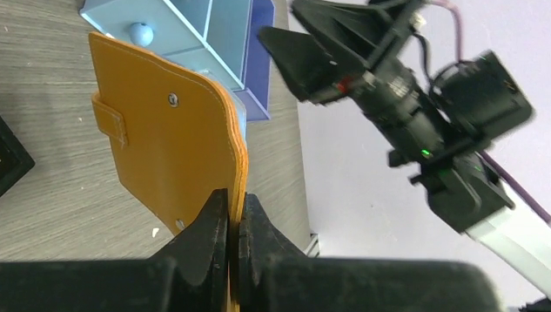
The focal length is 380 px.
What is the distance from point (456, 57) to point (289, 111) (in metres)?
0.33

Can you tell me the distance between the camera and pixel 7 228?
0.22 m

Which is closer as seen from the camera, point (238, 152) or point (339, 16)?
point (238, 152)

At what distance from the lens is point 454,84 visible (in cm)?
34.7

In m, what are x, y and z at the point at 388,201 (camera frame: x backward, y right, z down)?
(-0.812, 0.234, 0.095)

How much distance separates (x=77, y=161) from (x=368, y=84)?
245 mm

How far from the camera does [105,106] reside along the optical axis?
0.619 ft

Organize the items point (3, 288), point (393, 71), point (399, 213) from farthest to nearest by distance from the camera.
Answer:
point (399, 213)
point (393, 71)
point (3, 288)

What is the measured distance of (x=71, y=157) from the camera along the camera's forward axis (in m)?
0.27

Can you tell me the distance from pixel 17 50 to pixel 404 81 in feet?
1.03

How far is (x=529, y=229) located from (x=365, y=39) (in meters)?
0.25

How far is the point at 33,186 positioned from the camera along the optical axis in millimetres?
237

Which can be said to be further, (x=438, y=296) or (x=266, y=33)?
(x=266, y=33)

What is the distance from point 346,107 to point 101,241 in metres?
0.62

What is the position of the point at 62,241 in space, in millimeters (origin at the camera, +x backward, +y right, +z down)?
(-255, -153, 62)

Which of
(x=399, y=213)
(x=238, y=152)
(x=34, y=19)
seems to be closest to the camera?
(x=238, y=152)

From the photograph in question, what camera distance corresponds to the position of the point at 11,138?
0.20 meters

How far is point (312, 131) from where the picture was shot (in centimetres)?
83.6

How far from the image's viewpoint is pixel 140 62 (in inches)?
6.16

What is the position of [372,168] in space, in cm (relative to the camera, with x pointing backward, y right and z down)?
(-81.1, 20.0, 2.6)

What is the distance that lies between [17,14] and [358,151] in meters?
0.68

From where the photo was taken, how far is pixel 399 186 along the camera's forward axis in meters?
0.80

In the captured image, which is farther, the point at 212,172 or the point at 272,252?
the point at 212,172
